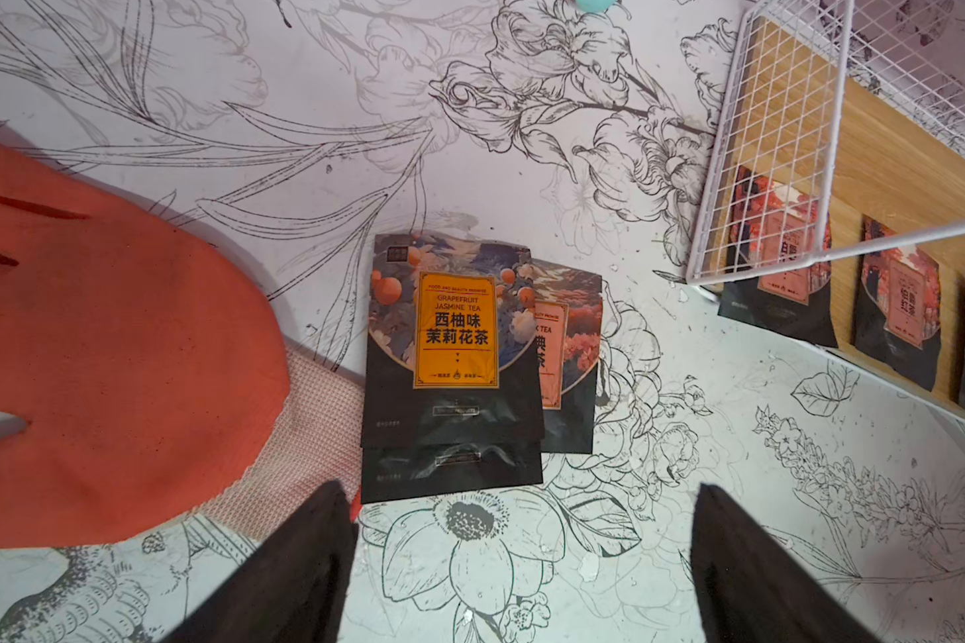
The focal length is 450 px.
fingertips—the orange rubber glove @ <81, 334> distance?
[1] 313 mm
[2] 98 mm
[3] 55 mm
[4] 176 mm
[4]
